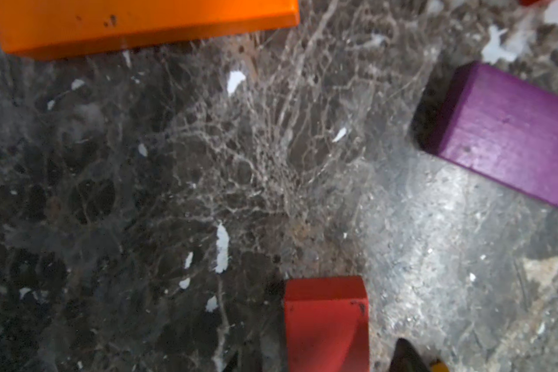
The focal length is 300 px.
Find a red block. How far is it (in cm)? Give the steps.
Pixel: (326, 305)
Edges: (289, 367), (368, 363)
Span in pixels = sqrt((368 - 289)^2 + (367 - 363)^2) = 79 px
Physical span ≈ 2.8 cm
Depth = focal length * physical span / span in pixels = 300 * 2.8 / 79 = 10.6 cm
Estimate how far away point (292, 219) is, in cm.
11.1
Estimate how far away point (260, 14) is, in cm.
8.5
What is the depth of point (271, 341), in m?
0.12
